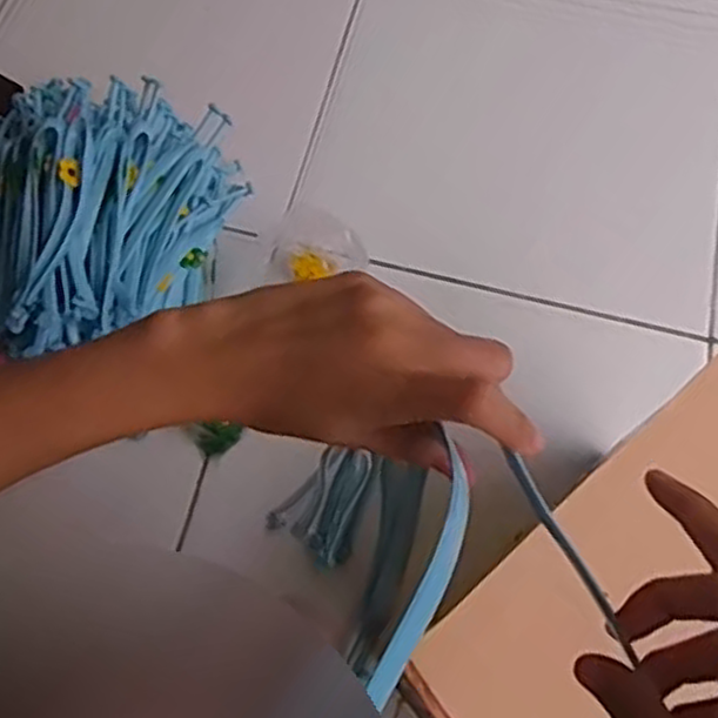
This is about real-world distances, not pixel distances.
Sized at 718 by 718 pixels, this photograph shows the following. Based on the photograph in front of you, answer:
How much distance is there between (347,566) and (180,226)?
1.007 ft

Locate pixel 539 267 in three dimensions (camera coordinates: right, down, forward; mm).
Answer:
(239, -126, 1133)

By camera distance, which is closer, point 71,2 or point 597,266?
point 71,2

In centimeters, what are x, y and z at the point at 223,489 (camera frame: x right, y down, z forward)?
(-11.5, 10.8, 70.5)

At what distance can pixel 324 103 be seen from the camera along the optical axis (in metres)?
0.857

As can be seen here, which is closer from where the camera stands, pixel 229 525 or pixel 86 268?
pixel 86 268

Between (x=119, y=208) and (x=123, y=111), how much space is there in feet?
0.255

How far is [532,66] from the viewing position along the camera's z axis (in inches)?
39.44

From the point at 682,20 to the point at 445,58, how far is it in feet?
0.895

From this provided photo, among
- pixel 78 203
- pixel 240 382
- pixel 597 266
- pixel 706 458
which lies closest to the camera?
pixel 240 382

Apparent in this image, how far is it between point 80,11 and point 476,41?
467 millimetres

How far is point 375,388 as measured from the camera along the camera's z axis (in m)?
0.303

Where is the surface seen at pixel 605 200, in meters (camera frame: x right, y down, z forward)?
(0.321, -0.212, 1.111)

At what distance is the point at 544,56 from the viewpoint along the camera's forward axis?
99.5 cm

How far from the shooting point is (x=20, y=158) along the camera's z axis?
2.118 ft

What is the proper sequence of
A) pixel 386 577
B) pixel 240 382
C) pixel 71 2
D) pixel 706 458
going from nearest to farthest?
1. pixel 240 382
2. pixel 706 458
3. pixel 386 577
4. pixel 71 2

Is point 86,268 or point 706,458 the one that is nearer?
point 706,458

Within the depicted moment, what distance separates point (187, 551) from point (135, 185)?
0.996 ft

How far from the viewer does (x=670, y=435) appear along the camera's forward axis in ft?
1.606

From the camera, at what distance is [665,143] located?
1069mm

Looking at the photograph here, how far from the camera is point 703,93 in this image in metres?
1.030

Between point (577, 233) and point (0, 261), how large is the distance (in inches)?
29.87

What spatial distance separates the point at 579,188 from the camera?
110.0cm
